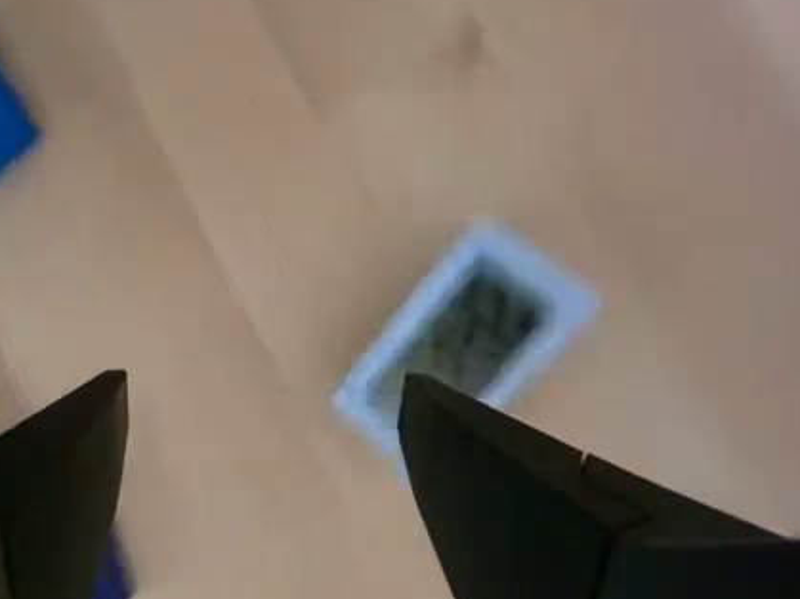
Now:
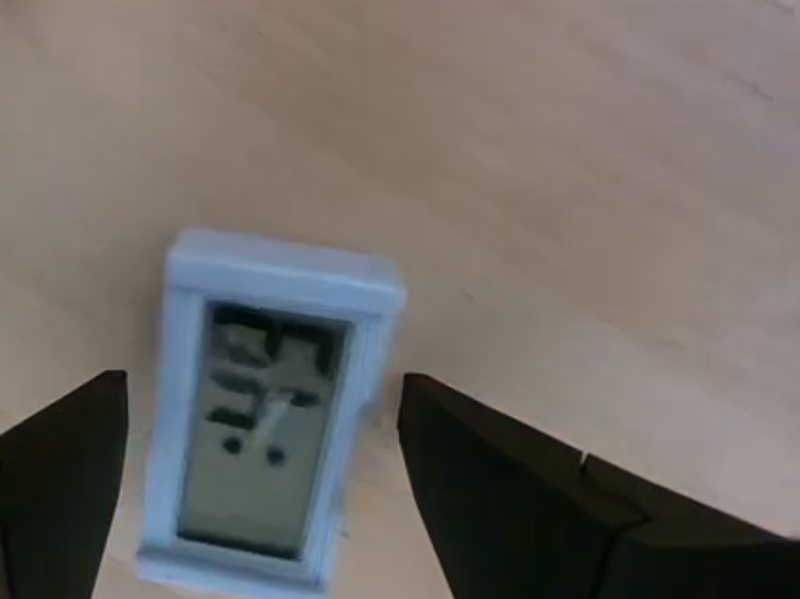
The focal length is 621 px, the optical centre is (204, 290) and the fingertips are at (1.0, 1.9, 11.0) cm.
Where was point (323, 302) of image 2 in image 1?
[556, 290]
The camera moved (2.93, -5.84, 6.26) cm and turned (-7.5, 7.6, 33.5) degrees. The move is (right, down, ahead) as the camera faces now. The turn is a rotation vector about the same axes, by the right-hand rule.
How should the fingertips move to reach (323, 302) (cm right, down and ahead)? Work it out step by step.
In image 1: (556, 290)
Lens distortion: small
Without the rotation = (556, 290) rotated by (7.5, -7.6, -33.5) degrees = (388, 49)
Disparity in y = 49 - 302 = -253 px
Pixels from centre = 49 - 290 = -241 px
Depth = (focal length * move down - pixels from centre * move ahead) / disparity = (621 * (-5.84) - (-241) * 6.26) / (-253) = (-3626.64 - (-1508.66)) / (-253) = -2117.98 / (-253) = 8.4 cm
Right of the camera = (x - centre x) * depth / focal length = (323 - 204) * 8.4 / 621 = 1.6 cm
Down from the camera = (y - centre y) * depth / focal length = (302 - 290) * 8.4 / 621 = 0.2 cm
Offset = (right, down, depth) - fingertips = (1.6, 0.2, 8.4) - (1.0, 1.9, 11.0) = (0.6, -1.7, -2.6) cm
Between the fingers? no
